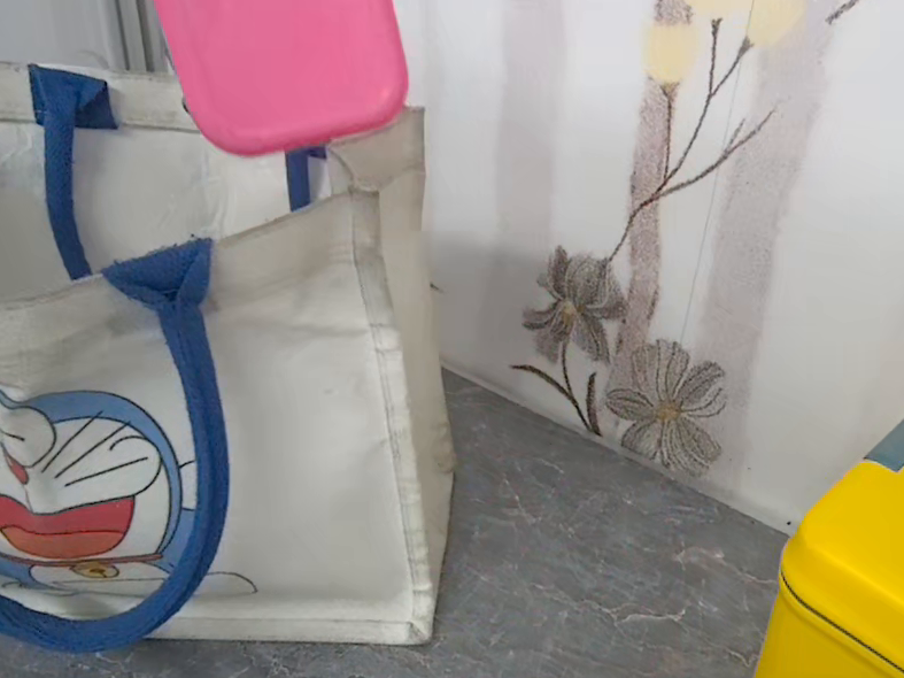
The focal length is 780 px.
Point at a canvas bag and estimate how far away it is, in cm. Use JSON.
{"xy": [93, 336], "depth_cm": 27.4}
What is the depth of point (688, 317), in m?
0.562
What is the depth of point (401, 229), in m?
0.409
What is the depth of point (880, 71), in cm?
44.7
